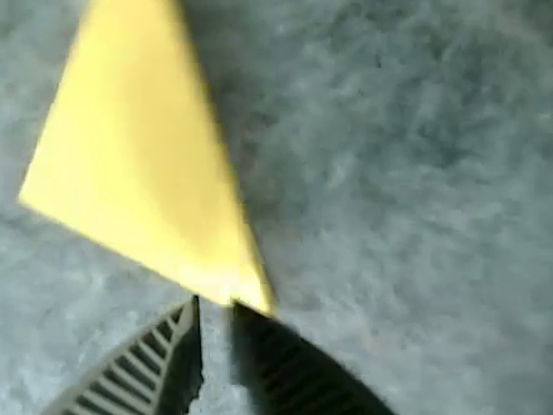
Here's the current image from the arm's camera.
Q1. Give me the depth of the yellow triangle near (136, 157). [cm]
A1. 13.2

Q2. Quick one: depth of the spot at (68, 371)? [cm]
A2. 15.4

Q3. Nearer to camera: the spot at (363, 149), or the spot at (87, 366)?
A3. spot at (363, 149)

